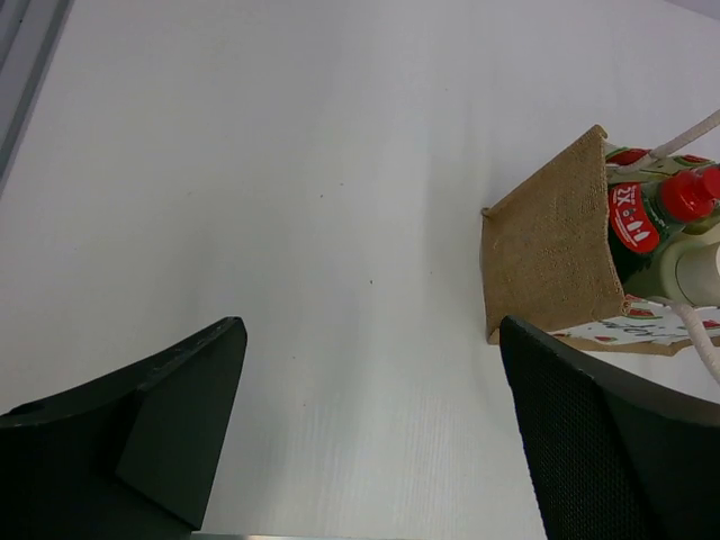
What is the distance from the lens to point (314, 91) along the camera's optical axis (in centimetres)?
44.2

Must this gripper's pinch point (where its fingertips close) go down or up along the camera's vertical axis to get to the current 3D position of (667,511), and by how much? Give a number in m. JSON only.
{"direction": "down", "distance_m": 0.017}

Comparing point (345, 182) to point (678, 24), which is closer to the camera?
point (345, 182)

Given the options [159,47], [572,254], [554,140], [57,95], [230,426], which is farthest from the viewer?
[554,140]

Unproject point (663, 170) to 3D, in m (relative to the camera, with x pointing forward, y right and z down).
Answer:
(0.356, 0.244, -0.082)

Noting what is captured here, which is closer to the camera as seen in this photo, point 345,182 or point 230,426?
point 230,426

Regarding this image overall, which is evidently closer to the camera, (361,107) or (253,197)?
(253,197)

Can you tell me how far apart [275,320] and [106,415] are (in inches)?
11.83

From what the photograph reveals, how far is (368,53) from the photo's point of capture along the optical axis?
472mm

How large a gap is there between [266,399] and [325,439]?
0.06m

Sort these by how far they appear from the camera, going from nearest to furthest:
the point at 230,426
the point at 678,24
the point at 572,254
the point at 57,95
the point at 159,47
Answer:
1. the point at 572,254
2. the point at 230,426
3. the point at 57,95
4. the point at 159,47
5. the point at 678,24

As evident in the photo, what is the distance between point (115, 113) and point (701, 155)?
678 mm

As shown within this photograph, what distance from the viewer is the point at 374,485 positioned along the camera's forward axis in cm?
35.7

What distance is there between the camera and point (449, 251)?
0.43 m

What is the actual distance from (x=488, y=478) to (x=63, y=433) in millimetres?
385

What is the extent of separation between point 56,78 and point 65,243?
0.15 m

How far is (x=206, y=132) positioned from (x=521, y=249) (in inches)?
11.86

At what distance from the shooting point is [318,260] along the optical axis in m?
0.40

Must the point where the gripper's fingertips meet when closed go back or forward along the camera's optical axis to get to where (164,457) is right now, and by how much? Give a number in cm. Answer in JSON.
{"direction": "back", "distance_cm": 5.5}

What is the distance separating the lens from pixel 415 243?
42.4 cm

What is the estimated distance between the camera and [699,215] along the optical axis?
0.859 ft

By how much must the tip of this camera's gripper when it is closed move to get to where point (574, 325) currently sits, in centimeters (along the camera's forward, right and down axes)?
(16.2, 14.7, 2.0)

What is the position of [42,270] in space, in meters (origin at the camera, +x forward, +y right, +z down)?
(0.339, -0.253, 0.000)

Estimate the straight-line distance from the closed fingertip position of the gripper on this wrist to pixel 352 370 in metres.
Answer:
0.24

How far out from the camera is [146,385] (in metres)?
0.09

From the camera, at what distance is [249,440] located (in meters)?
0.34

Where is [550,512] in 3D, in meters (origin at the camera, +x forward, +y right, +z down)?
(0.107, 0.046, 0.060)
